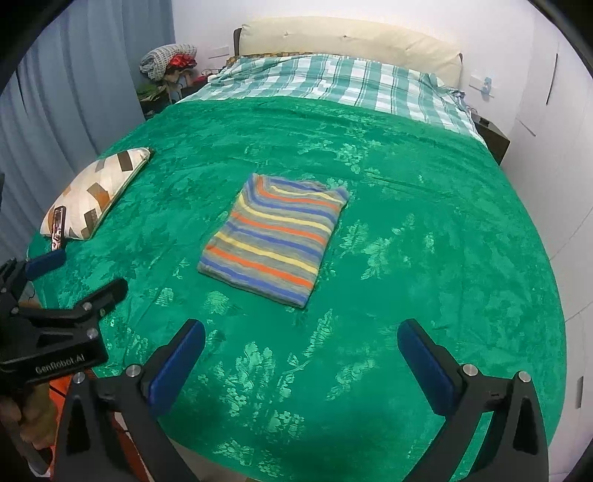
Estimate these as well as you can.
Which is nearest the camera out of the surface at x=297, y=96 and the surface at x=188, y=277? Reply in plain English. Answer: Out of the surface at x=297, y=96 and the surface at x=188, y=277, closest to the camera is the surface at x=188, y=277.
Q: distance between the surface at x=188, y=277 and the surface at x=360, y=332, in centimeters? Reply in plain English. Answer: The real-world distance between the surface at x=188, y=277 and the surface at x=360, y=332 is approximately 27.5 centimeters.
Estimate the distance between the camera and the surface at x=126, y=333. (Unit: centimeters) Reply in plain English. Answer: Along the camera's viewing axis, the surface at x=126, y=333 is 27.6 centimeters out.
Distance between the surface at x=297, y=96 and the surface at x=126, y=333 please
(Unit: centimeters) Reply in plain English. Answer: The actual distance between the surface at x=297, y=96 and the surface at x=126, y=333 is close to 113.7 centimeters.
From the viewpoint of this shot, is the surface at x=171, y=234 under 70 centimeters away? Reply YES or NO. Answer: YES
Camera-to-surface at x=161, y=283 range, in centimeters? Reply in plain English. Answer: The surface at x=161, y=283 sits 33.1 centimeters from the camera.
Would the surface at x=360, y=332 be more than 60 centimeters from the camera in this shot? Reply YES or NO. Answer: NO
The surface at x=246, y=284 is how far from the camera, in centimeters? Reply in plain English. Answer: From where the picture was taken, the surface at x=246, y=284 is about 33.0 centimeters away.
